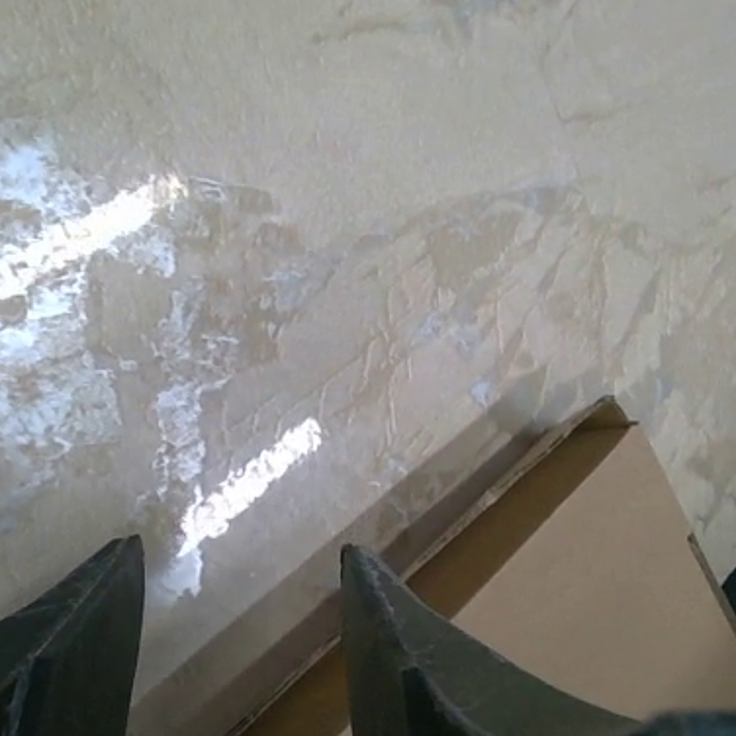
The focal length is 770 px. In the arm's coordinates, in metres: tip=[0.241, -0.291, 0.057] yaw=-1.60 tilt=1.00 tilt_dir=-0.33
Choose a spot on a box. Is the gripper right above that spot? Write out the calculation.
Box: pixel (572, 568)
Going straight down, the gripper lands at: (171, 546)
Error right in the picture: about 0.105 m
Error up in the picture: about -0.007 m
Picture right, in the arm's axes = (cos(yaw), sin(yaw)) = (cos(-1.60), sin(-1.60)) = (-0.029, -1.000)
Picture up, in the arm's axes = (-sin(yaw), cos(yaw)) = (1.000, -0.029)
Move = error right * picture right + error up * picture up = 0.105 * (-0.029, -1.000) + (-0.007) * (1.000, -0.029) = (-0.010, -0.105) m
Goal = tip + move = (0.241, -0.291) + (-0.010, -0.105) = (0.231, -0.396) m
Length of the move = sqrt((-0.010)^2 + (-0.105)^2) = 0.105 m
Lined up (within 0.02 m)? 0.105 >= 0.02, so no
